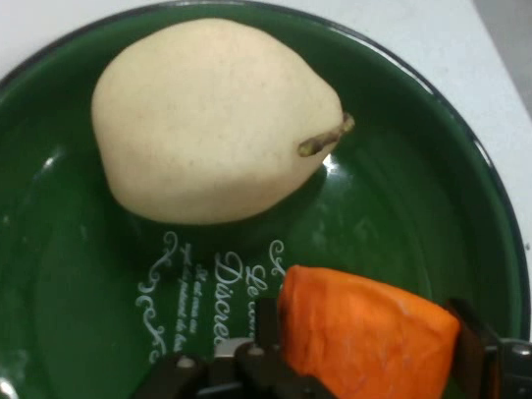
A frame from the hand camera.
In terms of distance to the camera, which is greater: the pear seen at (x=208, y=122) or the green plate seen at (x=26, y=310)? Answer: The green plate.
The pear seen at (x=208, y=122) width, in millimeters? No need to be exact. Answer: 83 mm.
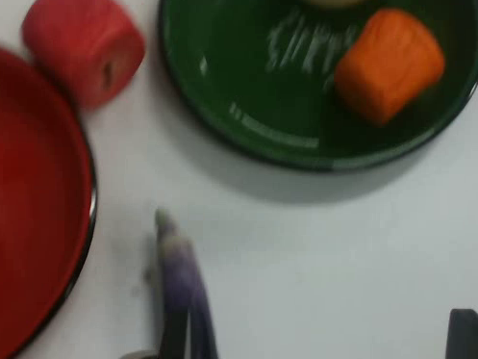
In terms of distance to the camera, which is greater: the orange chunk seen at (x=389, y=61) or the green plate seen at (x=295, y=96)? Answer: The green plate.
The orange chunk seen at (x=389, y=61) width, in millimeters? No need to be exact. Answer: 53 mm.
